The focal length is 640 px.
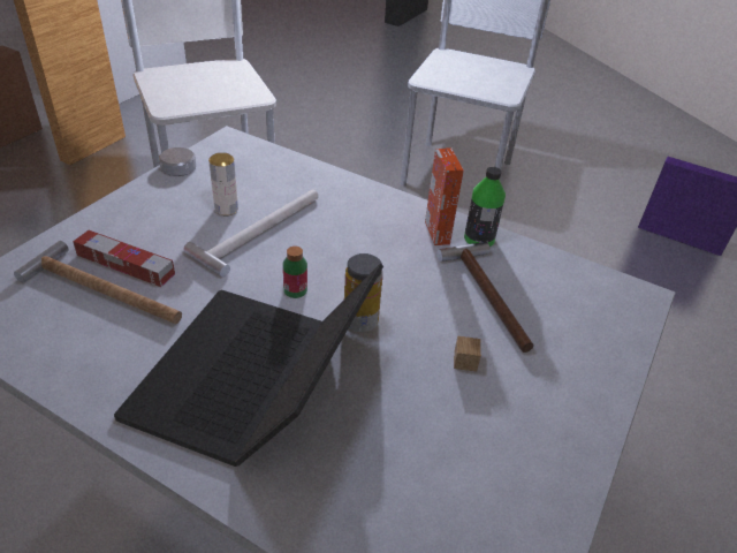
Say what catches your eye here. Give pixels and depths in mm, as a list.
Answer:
- jar [354, 279]: 1095 mm
- hammer [487, 288]: 1252 mm
- bottle [295, 273]: 1191 mm
- box [443, 196]: 1301 mm

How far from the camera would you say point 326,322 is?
1.115 m

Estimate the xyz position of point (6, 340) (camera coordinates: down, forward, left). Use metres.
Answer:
(0.111, 1.107, 0.627)

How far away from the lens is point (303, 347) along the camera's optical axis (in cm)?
112.1

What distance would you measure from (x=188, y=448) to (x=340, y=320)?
299 millimetres

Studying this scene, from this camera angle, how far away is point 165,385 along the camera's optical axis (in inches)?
40.92

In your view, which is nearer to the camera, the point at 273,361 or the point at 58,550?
the point at 273,361

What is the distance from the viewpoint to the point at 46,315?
45.61 inches

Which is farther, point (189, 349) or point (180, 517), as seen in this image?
point (180, 517)

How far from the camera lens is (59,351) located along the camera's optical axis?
43.10 inches

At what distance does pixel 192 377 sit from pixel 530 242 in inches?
30.65

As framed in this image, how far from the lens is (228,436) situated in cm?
97.4

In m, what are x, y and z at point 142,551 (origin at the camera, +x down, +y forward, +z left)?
(0.641, 1.491, 0.528)

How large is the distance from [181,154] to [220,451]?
2.741 ft

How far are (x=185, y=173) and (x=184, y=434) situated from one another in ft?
2.482

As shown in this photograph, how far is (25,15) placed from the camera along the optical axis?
2.308 m

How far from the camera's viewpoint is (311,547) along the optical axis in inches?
33.95

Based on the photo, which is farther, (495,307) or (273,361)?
(495,307)
